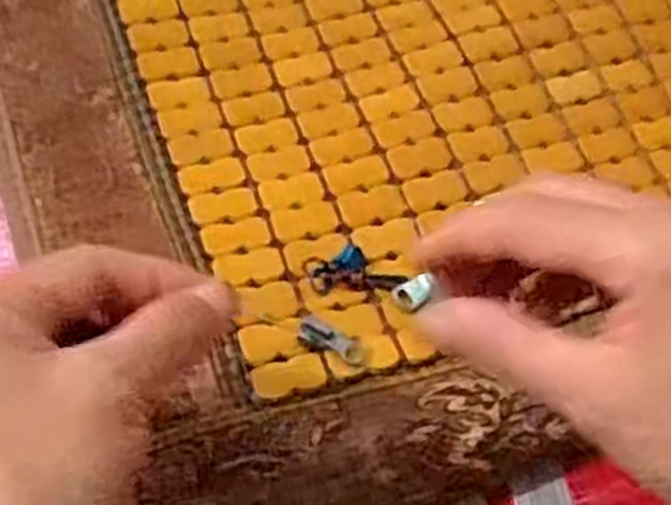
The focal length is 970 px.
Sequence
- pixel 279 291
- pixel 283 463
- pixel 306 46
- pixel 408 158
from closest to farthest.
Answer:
pixel 283 463 < pixel 279 291 < pixel 408 158 < pixel 306 46

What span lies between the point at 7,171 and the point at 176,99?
8.0 cm

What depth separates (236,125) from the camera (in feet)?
1.417

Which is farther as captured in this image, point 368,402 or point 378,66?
point 378,66

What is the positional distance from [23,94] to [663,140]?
0.951ft

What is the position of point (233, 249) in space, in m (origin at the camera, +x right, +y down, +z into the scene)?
(-0.041, -0.001, 0.391)

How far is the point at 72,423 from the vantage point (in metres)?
0.226

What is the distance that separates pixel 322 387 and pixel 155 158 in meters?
0.131

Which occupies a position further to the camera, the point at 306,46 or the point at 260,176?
the point at 306,46

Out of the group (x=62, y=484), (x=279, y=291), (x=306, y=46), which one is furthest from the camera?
(x=306, y=46)

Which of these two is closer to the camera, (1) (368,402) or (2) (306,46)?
(1) (368,402)

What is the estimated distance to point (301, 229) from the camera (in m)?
0.400

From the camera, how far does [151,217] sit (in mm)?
398

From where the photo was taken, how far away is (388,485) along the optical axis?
33.9 cm

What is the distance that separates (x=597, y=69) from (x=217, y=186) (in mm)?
191

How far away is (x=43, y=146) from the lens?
1.366 ft

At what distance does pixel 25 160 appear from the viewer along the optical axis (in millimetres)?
412

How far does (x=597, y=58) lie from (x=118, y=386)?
318 millimetres

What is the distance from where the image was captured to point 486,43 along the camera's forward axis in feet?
1.516

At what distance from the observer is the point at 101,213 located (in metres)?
0.397

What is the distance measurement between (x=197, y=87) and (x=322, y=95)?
5.7 centimetres

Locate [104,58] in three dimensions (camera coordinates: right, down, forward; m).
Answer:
(-0.105, -0.088, 0.444)

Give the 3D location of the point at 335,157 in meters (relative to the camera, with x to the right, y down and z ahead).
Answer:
(0.000, -0.041, 0.422)
